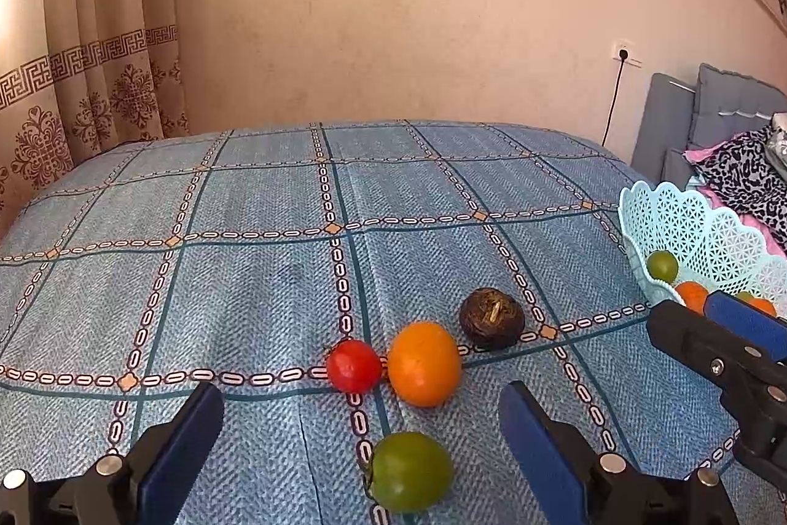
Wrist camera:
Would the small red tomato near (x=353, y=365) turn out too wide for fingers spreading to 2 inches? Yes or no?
no
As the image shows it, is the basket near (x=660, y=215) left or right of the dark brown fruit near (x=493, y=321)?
right
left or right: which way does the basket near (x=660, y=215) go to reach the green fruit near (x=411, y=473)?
left
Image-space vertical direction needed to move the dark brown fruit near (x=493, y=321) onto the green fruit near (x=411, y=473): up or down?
down
